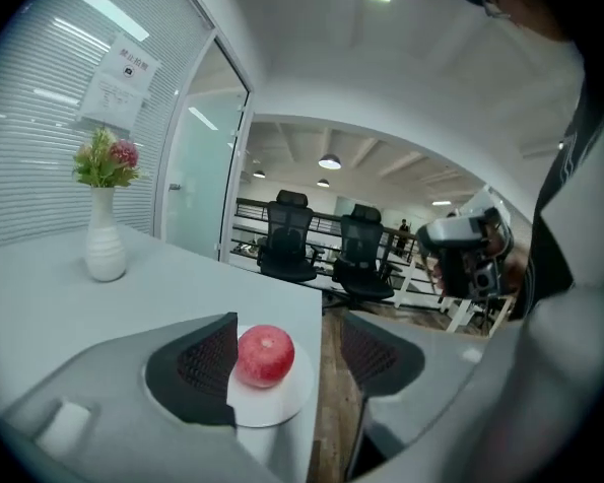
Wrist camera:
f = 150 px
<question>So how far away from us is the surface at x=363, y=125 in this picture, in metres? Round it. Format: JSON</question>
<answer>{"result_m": 1.6}</answer>
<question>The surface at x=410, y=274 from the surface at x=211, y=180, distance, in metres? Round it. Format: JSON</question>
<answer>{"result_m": 2.7}</answer>
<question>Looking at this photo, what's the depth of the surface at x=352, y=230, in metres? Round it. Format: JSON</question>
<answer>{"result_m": 1.6}</answer>
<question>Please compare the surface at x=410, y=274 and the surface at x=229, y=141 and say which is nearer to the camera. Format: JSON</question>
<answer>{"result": "surface at x=229, y=141"}</answer>
